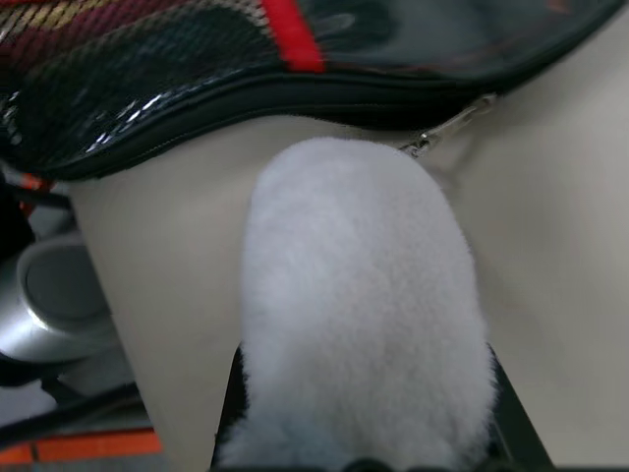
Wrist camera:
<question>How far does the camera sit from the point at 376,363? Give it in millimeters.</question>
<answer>Close to 56 mm.</answer>
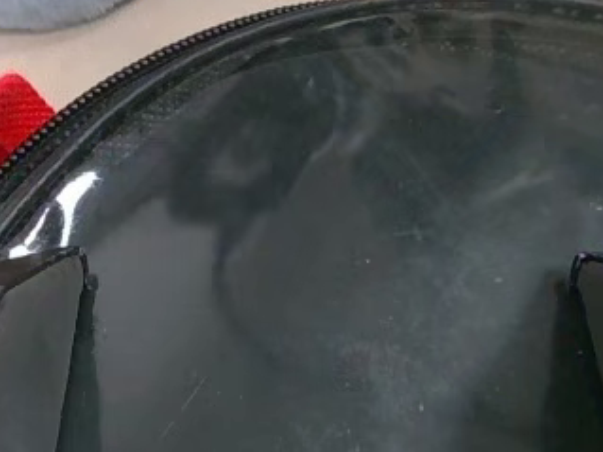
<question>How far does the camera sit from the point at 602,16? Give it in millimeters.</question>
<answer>Close to 136 mm.</answer>
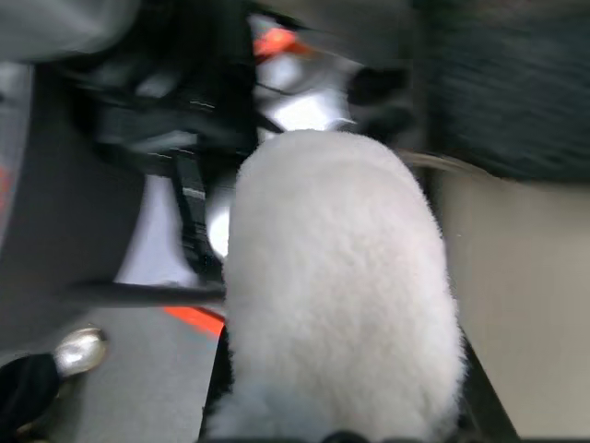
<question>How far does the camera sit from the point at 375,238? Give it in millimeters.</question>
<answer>Close to 67 mm.</answer>
